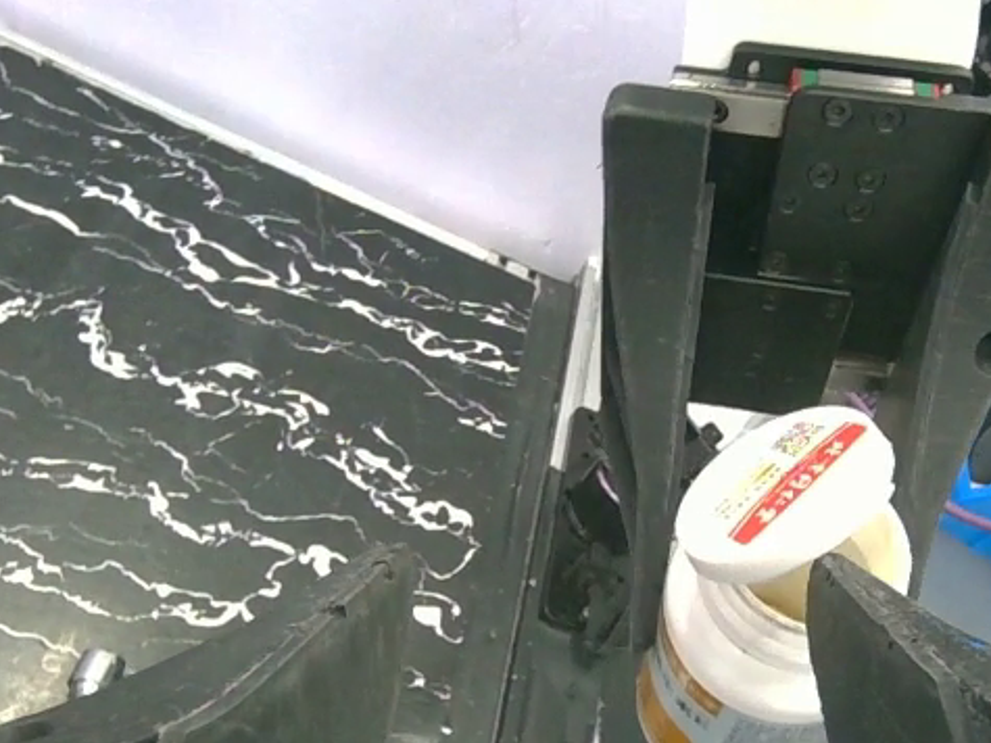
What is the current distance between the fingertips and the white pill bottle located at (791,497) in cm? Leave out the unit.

3.7

